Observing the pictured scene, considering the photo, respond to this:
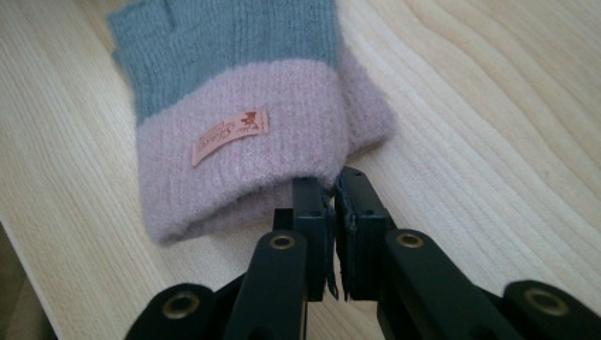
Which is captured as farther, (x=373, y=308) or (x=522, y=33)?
(x=522, y=33)

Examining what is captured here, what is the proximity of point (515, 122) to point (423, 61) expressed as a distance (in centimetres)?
5.4

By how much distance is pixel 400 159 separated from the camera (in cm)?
14.5

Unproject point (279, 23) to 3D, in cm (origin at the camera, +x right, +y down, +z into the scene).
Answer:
(-0.9, -7.0, 14.5)

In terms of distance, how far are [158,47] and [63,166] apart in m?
0.07

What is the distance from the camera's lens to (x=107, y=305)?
5.22 inches

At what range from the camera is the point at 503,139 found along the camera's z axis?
0.15 metres

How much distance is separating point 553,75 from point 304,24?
0.13 m

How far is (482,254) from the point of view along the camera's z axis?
13.6 centimetres

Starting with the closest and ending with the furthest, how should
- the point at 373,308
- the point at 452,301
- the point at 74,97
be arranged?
the point at 452,301 → the point at 373,308 → the point at 74,97

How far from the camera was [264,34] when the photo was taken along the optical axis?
142 millimetres

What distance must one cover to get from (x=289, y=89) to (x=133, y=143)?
0.271 ft

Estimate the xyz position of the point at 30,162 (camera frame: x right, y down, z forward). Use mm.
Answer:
(-130, -4, 147)

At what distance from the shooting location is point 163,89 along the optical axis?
144 mm

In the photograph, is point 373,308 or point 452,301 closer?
point 452,301

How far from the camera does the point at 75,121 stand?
0.496 ft

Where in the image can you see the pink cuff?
(241, 160)

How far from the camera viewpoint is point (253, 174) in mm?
109
